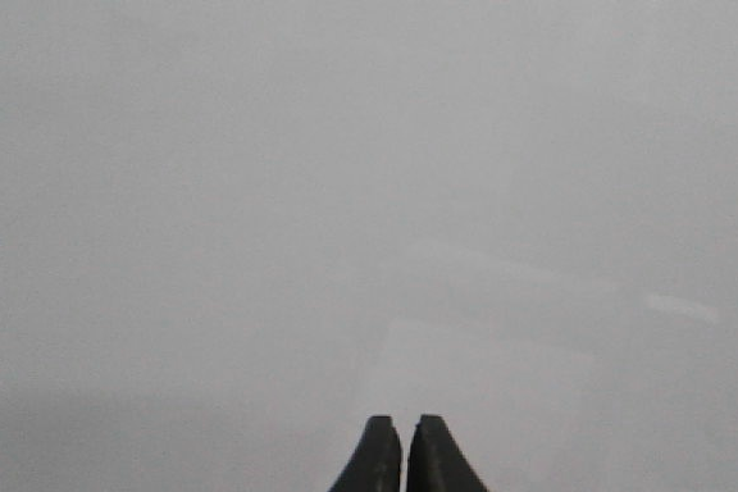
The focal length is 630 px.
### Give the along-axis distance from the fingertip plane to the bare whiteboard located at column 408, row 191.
The bare whiteboard located at column 408, row 191: 9.5 centimeters.

